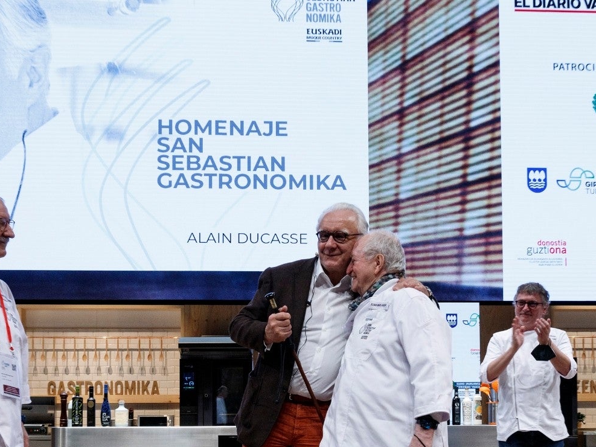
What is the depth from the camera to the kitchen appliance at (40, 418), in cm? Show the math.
Edges: (39, 396), (39, 435)
Physical span parallel to the image plane ≈ 31.8 cm
Apparent span = 435 − 396 = 39 px
Focal length ≈ 800 px
Depth = focal length × physical span ÷ apparent span = 800 × 31.8 ÷ 39 = 652.3 cm
